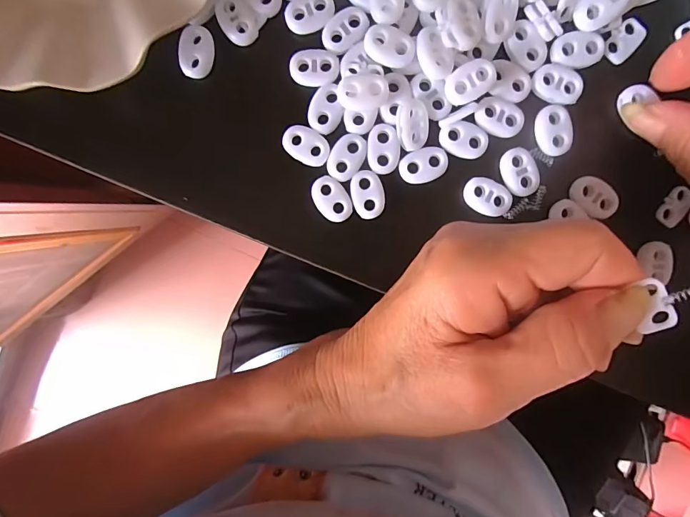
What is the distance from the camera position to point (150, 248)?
3.616ft

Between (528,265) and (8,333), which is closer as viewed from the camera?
(528,265)

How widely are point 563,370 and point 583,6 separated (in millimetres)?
156

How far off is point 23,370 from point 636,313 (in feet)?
4.376

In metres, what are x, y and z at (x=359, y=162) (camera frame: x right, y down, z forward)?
(0.007, -0.045, 0.189)

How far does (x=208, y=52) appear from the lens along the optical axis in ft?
0.608

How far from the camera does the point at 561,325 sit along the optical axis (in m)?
0.121

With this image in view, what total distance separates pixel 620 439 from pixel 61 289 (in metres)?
0.962

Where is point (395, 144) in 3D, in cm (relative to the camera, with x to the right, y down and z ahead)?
(2.3, -5.3, 18.6)

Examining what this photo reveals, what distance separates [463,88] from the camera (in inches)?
6.95

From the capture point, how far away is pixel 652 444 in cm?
63.5

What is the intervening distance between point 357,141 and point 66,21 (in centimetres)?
14.2

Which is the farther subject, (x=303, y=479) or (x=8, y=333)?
(x=8, y=333)

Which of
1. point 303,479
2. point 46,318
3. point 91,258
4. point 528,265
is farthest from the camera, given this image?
point 46,318

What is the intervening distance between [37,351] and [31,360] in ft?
0.097

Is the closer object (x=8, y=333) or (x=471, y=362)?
(x=471, y=362)

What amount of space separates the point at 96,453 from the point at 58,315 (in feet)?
3.181

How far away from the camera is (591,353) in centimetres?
11.8

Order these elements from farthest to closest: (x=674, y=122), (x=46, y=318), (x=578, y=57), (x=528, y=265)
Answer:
(x=46, y=318)
(x=578, y=57)
(x=674, y=122)
(x=528, y=265)

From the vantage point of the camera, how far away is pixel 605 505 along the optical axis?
0.624 meters

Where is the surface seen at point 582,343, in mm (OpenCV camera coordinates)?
(70, 25, 118)

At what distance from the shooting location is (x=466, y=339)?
130 mm

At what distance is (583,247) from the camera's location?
0.403ft
